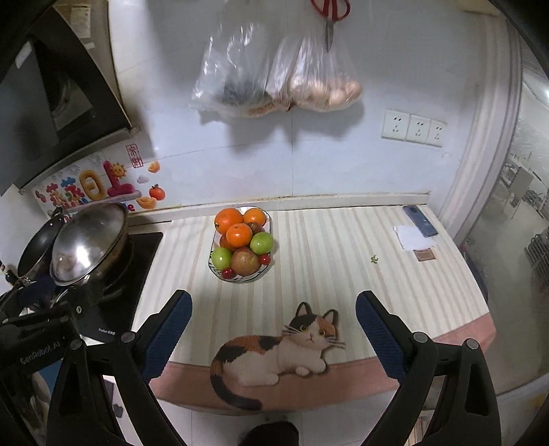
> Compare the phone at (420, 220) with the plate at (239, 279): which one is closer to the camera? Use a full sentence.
Between the phone at (420, 220) and the plate at (239, 279), the lens is nearest to the plate.
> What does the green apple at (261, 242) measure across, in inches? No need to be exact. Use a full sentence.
The real width of the green apple at (261, 242) is roughly 2 in.
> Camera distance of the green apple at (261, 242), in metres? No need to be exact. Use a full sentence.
From where the picture was taken, the green apple at (261, 242) is about 0.50 m away.
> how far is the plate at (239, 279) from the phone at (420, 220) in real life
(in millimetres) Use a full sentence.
The straight-line distance between the phone at (420, 220) and the plate at (239, 279) is 630 mm.
